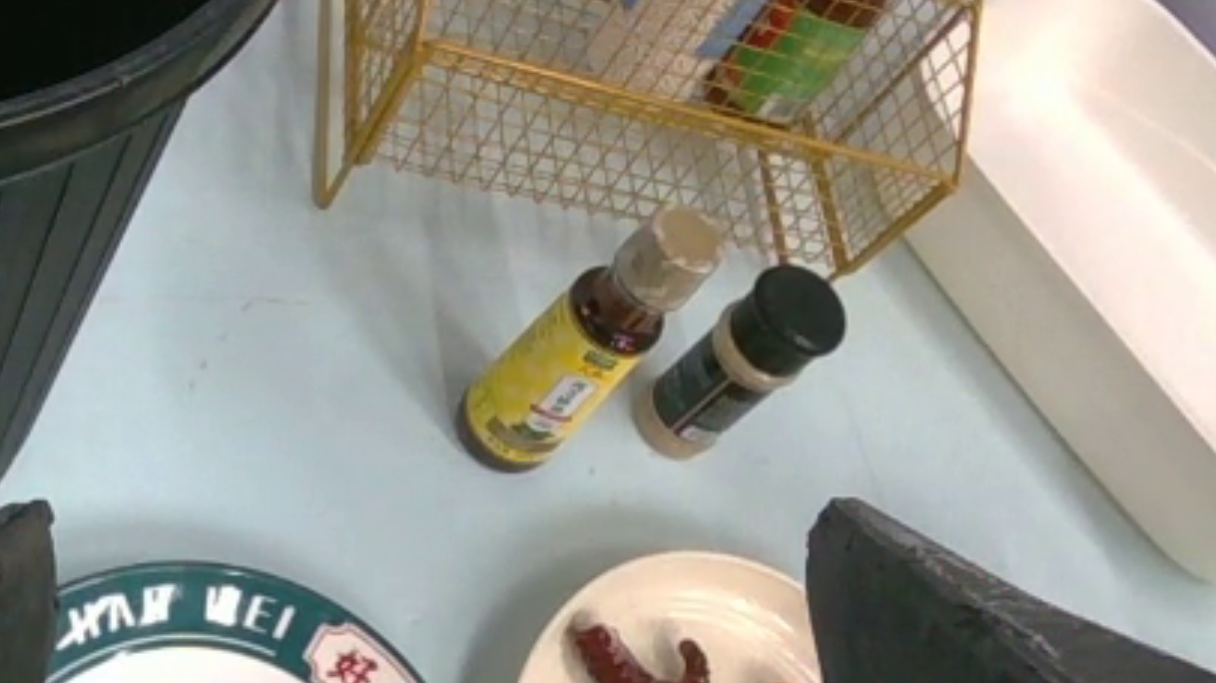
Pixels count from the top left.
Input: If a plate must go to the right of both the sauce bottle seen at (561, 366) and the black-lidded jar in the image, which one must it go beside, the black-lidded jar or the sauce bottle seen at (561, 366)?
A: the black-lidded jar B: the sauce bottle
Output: A
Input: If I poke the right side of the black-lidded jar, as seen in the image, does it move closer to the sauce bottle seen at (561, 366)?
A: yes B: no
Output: A
